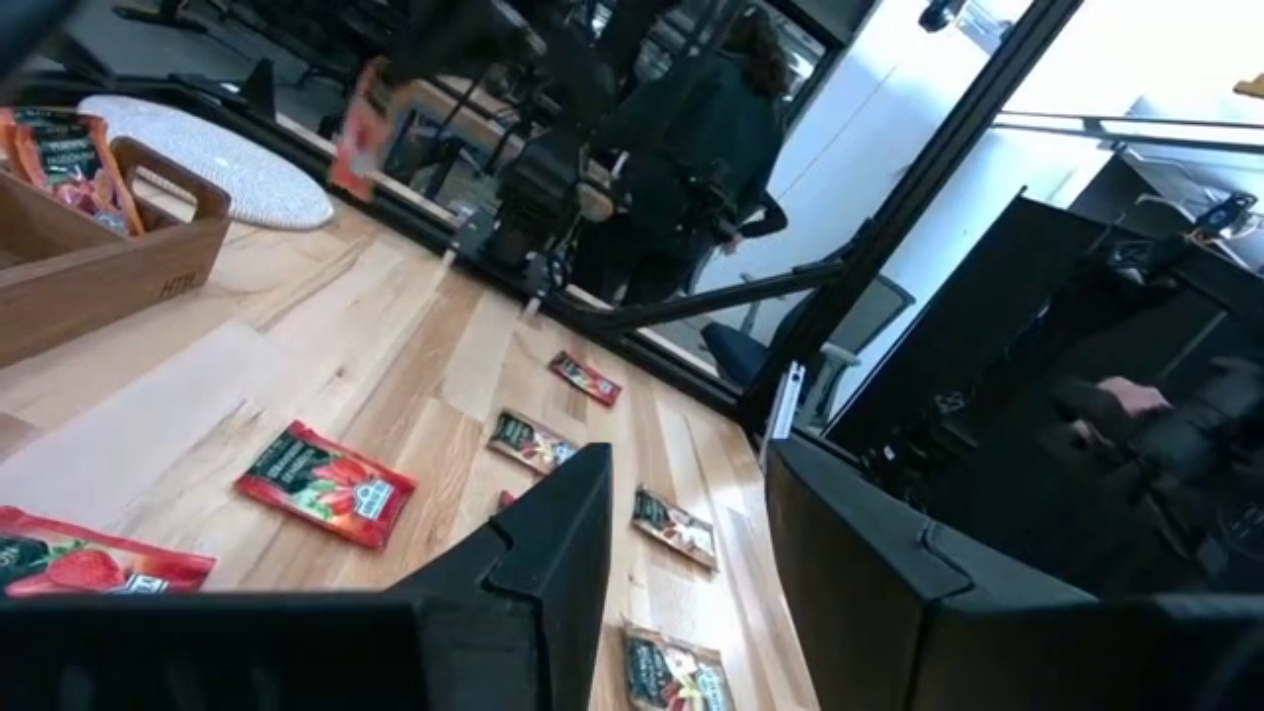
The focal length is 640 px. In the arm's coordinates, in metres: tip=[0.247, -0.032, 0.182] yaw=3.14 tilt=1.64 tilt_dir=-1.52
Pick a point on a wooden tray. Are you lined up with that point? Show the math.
Wooden tray: pixel (85, 275)
Where the gripper would land if it went straight down: below the picture
Gap right in the picture ≈ -0.232 m
Gap up in the picture ≈ 0.198 m
Picture right, in the arm's axes = (cos(yaw), sin(yaw)) = (cos(3.14), sin(3.14)) = (-1.000, 0.002)
Picture up, in the arm's axes = (-sin(yaw), cos(yaw)) = (-0.002, -1.000)
Move = gap right · picture right + gap up · picture up = -0.232 · (-1.000, 0.002) + 0.198 · (-0.002, -1.000) = (0.232, -0.198) m
Goal = tip + move = (0.247, -0.032) + (0.232, -0.198) = (0.479, -0.230) m
Distance to move = √(0.232² + (-0.198)²) = 0.305 m
Lined up (within 0.02 m)? 0.305 ≥ 0.02, so no
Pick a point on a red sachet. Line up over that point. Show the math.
Red sachet: pixel (309, 474)
Where the gripper would land if it went straight down: below the picture
Gap right in the picture ≈ -0.099 m
Gap up in the picture ≈ 0.199 m
Picture right, in the arm's axes = (cos(yaw), sin(yaw)) = (cos(3.14), sin(3.14)) = (-1.000, 0.002)
Picture up, in the arm's axes = (-sin(yaw), cos(yaw)) = (-0.002, -1.000)
Move = gap right · picture right + gap up · picture up = -0.099 · (-1.000, 0.002) + 0.199 · (-0.002, -1.000) = (0.099, -0.199) m
Goal = tip + move = (0.247, -0.032) + (0.099, -0.199) = (0.346, -0.231) m
Distance to move = √(0.099² + (-0.199)²) = 0.222 m
Lined up already (within 0.02 m)? 0.222 ≥ 0.02, so no
